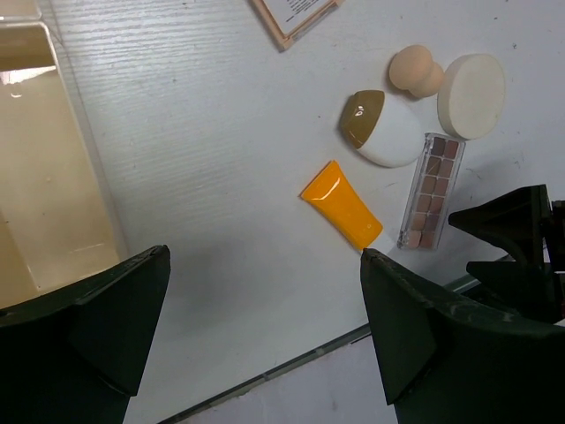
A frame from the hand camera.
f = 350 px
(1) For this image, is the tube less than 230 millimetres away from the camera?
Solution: nope
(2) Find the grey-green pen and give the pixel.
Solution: not in frame
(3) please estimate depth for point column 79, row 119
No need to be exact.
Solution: about 232 millimetres
